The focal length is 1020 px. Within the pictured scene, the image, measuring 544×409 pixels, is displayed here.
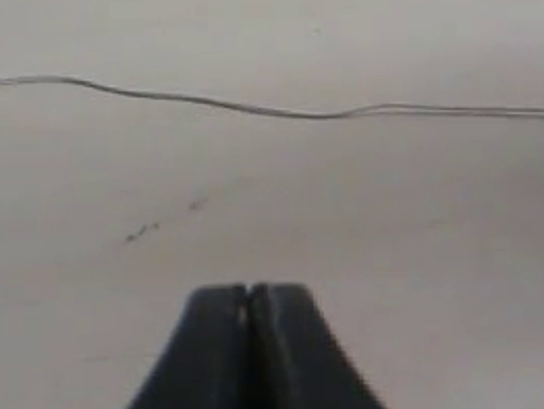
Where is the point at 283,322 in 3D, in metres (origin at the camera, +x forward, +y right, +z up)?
(0.106, 0.001, -0.012)

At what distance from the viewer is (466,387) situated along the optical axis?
0.328m

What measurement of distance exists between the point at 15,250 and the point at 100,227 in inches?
1.27

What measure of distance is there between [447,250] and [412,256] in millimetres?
13

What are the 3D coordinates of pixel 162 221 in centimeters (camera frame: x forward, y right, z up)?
(38.8, -4.1, -0.6)

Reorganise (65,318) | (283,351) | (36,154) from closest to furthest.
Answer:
1. (283,351)
2. (65,318)
3. (36,154)

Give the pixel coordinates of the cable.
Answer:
[202,100]

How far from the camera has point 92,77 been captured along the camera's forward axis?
0.459 m

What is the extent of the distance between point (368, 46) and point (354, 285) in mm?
147

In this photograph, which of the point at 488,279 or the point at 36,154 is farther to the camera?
the point at 36,154

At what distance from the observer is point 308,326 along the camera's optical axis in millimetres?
104

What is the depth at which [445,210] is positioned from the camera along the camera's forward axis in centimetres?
38.6

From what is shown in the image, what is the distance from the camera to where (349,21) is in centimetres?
48.4

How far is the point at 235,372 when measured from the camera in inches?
3.79

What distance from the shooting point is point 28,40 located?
485 millimetres

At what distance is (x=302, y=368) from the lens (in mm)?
97

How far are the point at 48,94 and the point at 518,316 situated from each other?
0.225 metres

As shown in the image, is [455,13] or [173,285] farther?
[455,13]
